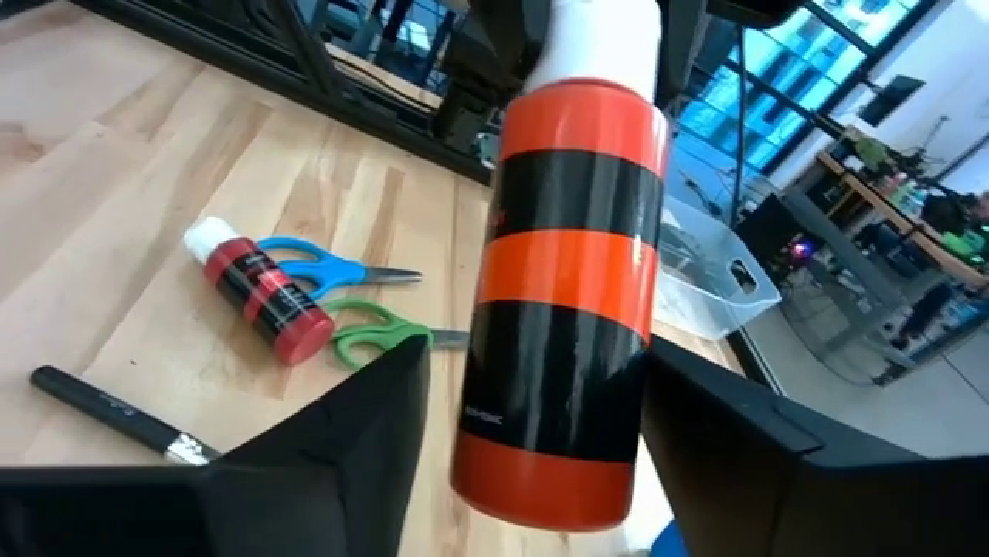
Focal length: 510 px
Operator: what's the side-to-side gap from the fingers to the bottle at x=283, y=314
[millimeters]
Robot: left by 123 millimeters
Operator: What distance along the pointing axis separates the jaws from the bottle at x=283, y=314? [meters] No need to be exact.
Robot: 0.15 meters
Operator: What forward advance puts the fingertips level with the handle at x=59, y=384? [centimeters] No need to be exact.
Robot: 9 centimeters
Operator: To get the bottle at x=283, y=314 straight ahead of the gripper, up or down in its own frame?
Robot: down
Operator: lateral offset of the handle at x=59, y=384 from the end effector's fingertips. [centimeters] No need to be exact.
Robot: left by 20 centimeters
